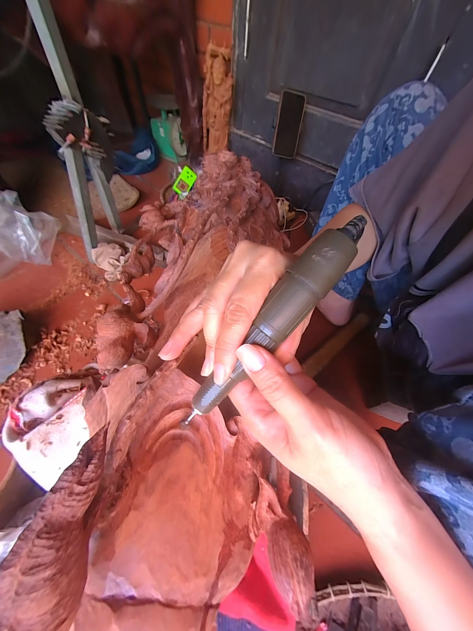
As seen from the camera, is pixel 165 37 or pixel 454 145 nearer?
pixel 454 145

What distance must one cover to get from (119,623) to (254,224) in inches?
17.61

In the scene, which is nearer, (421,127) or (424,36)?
(421,127)

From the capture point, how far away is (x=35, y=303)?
537 mm

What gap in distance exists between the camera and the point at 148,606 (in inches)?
4.46

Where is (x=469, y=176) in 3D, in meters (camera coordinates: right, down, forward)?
(0.177, -0.105, 0.166)

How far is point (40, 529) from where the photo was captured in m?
0.096

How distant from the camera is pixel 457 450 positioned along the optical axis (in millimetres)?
155

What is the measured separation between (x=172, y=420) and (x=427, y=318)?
0.870 ft

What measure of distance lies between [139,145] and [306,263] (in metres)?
1.383

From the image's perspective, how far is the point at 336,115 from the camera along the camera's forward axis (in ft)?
2.086

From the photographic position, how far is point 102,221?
28.41 inches

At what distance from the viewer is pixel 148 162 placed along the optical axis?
0.901 metres

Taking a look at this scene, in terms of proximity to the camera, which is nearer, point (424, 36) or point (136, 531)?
point (136, 531)

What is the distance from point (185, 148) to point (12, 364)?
38.47 inches

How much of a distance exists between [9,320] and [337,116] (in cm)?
96.7

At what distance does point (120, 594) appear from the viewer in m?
0.114

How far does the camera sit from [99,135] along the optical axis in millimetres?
453

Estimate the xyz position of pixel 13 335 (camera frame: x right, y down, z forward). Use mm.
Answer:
(-443, 40, 438)

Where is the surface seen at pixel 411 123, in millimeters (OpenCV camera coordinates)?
(269, -296, 339)

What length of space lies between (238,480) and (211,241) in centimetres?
29.2

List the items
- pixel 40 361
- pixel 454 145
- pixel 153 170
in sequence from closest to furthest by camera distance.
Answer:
pixel 454 145
pixel 40 361
pixel 153 170

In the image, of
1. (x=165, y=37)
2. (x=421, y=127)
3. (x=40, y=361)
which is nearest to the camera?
(x=421, y=127)
